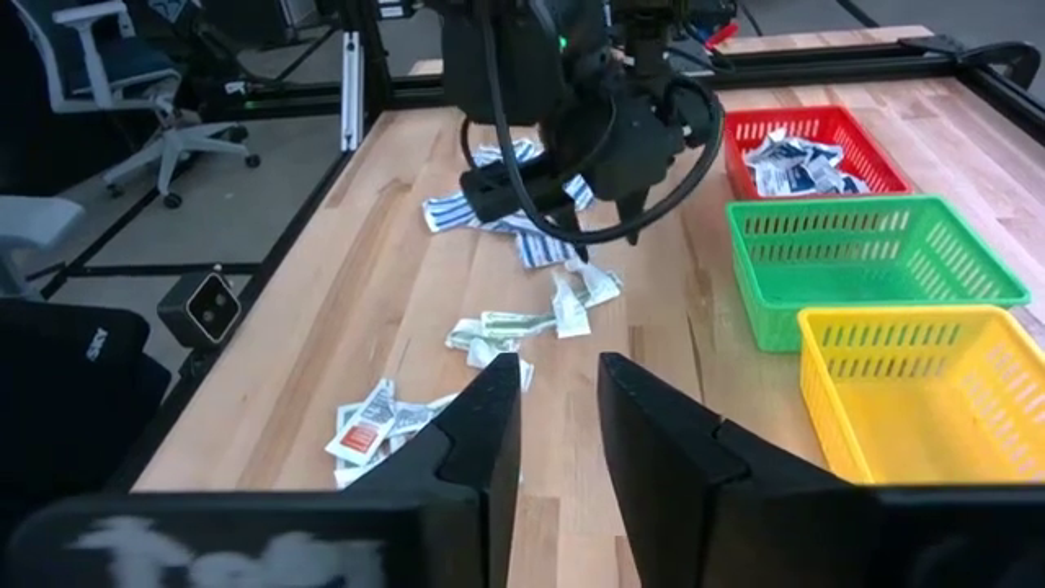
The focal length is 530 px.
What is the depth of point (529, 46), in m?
0.25
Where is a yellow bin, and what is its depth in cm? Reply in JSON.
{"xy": [923, 374], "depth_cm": 32.5}
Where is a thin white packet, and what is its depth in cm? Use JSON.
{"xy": [353, 446], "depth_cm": 33.6}
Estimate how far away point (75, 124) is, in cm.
225.7
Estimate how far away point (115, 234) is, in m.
2.23
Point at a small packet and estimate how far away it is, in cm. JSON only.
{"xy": [506, 325], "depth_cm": 40.2}
